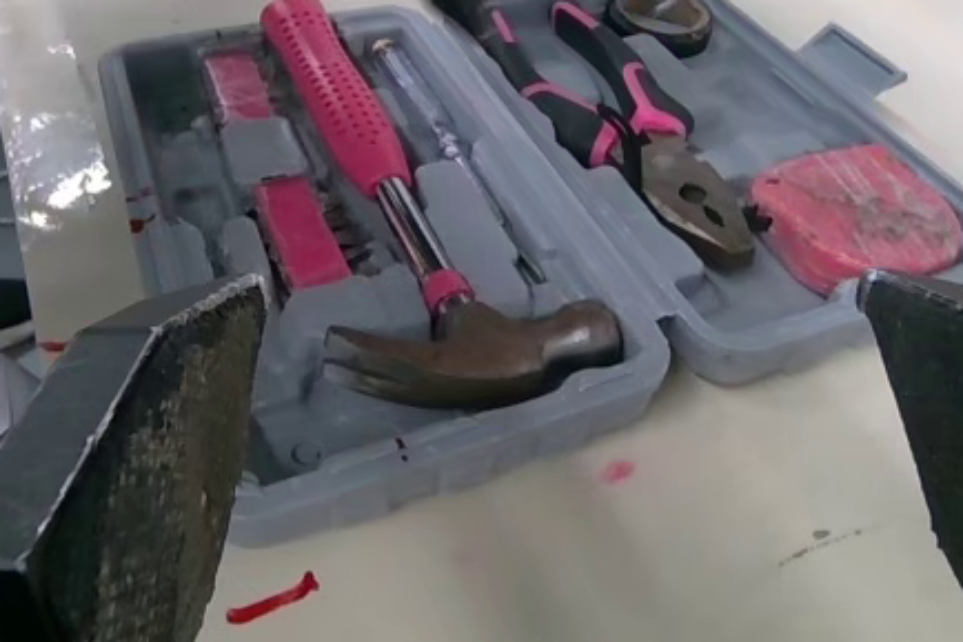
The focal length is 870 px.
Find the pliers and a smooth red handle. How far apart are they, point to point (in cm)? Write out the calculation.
Pliers: pixel (691, 198), depth ~ 26.8 cm
Smooth red handle: pixel (356, 127), depth ~ 27.8 cm
Difference in the image plane ~ 10.7 cm
Depth difference = 27.8 - 26.8 = 1.0 cm
Distance = sqrt(difference in the image plane**2 + depth difference**2) = sqrt(10.7**2 + 1.0**2) = 10.7 cm
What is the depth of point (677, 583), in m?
0.193
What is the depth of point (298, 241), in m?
0.243
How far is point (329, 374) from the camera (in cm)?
21.6
